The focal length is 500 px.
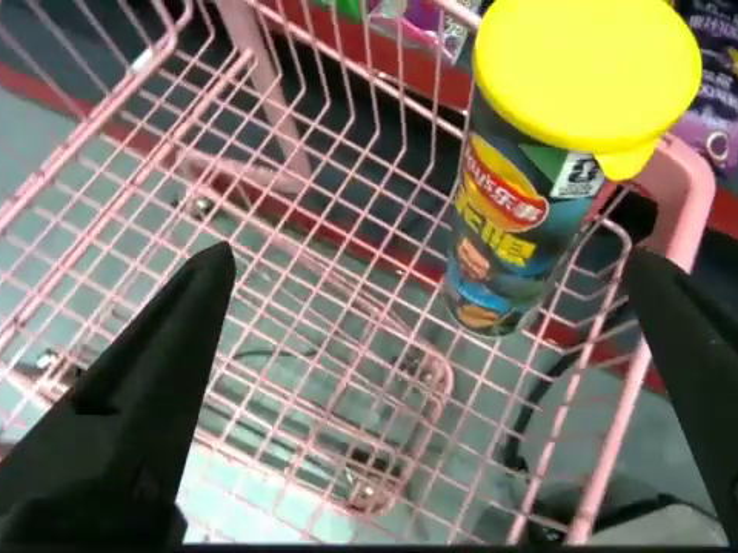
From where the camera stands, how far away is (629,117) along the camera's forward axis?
13.7 centimetres

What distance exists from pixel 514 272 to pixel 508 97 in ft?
0.32

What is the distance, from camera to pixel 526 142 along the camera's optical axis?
0.15 metres

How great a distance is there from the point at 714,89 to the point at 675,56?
46.4 centimetres

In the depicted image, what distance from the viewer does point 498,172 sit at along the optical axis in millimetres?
168

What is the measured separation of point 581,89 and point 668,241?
135 mm

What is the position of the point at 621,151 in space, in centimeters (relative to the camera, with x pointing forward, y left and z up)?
(14.1, -7.4, 3.7)

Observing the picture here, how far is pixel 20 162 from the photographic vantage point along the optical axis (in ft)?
3.22

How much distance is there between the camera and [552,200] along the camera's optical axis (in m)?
0.17

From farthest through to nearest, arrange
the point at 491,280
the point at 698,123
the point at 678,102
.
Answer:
the point at 698,123, the point at 491,280, the point at 678,102

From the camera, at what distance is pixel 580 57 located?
143mm

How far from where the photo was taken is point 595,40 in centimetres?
14.5

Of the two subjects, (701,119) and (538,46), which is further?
(701,119)

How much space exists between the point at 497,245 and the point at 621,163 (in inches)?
2.70

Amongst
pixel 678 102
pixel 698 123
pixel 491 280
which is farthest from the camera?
pixel 698 123

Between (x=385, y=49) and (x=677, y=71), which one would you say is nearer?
(x=677, y=71)

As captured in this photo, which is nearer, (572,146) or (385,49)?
(572,146)

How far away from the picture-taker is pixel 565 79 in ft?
0.46

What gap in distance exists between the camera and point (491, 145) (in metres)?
0.16

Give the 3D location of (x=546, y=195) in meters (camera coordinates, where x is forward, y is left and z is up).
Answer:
(0.164, -0.060, 0.027)

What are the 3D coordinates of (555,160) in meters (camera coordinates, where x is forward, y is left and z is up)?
(0.148, -0.057, 0.035)
